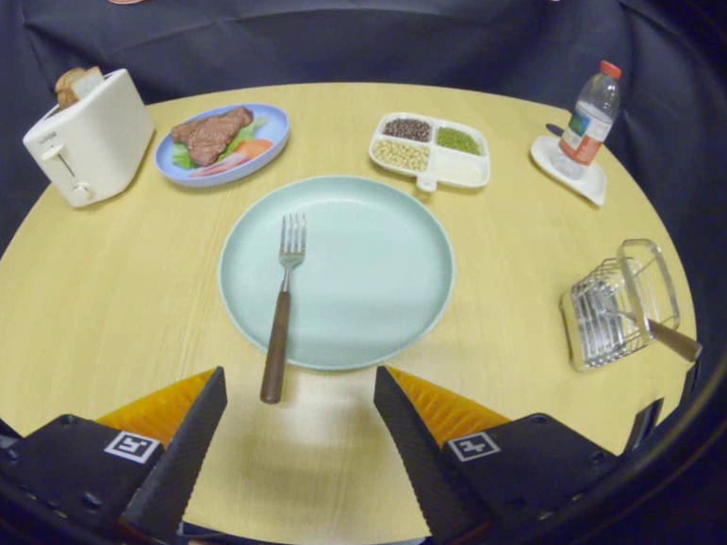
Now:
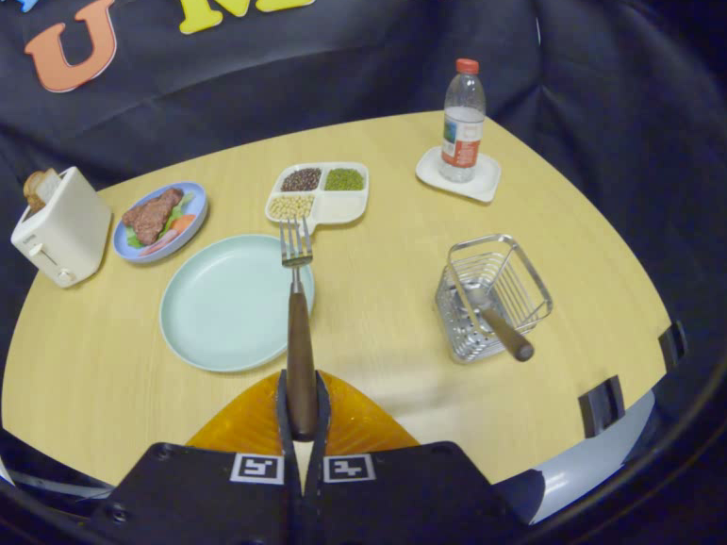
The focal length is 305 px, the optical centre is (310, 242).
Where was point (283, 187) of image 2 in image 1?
[387, 131]
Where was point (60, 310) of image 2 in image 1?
[66, 233]
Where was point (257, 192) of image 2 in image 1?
[351, 132]
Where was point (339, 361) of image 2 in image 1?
[463, 347]
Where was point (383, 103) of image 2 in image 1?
[476, 80]
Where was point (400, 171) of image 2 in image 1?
[512, 149]
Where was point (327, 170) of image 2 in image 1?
[437, 126]
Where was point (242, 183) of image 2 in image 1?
[329, 119]
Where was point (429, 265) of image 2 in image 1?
[553, 256]
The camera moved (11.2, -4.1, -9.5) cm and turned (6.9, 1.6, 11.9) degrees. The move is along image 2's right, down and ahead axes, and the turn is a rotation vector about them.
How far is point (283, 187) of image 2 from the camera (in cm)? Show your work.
Same point in image 1: (387, 131)
Lens distortion: too large to triangulate
Depth by eye ≈ 52.0 cm
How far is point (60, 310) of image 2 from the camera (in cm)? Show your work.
Same point in image 1: (66, 233)
Lens distortion: too large to triangulate
Depth by eye ≈ 41.6 cm
